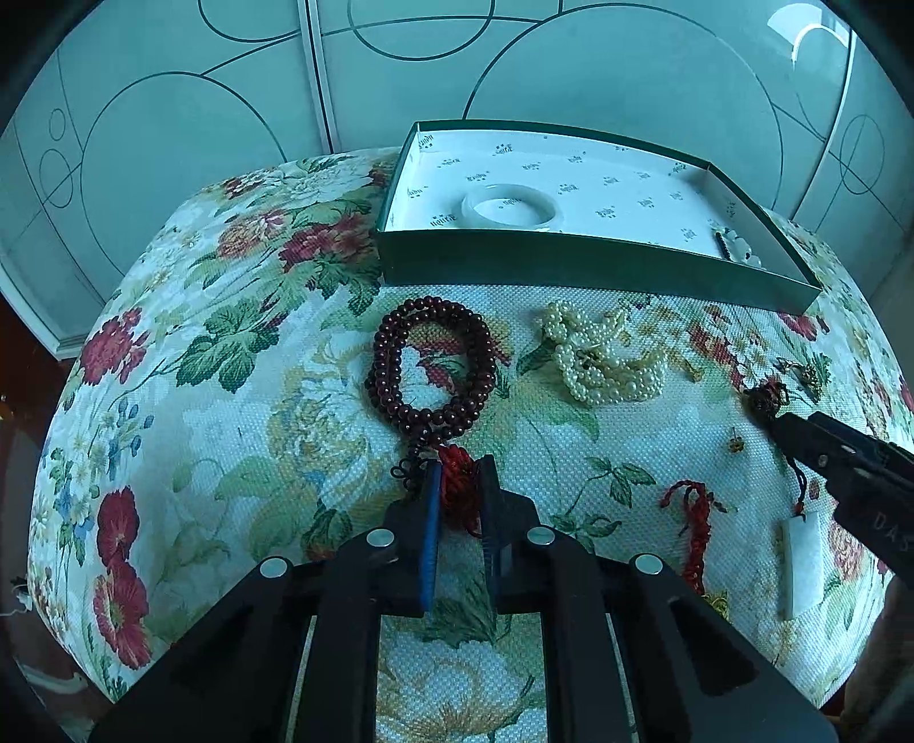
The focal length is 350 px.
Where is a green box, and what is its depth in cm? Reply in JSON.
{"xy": [594, 263], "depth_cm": 16.7}
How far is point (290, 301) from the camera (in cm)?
18.1
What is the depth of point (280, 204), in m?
0.251
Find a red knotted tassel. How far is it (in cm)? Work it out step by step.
Location: (457, 478)
Endpoints: (456, 445), (462, 530)
Size in pixels = sqrt((462 - 456)**2 + (530 - 445)**2) = 85 px
True size ~ 3.1 cm
Depth = focal length * true size / size in pixels = 350 * 3.1 / 85 = 12.8 cm
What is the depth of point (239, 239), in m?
0.225
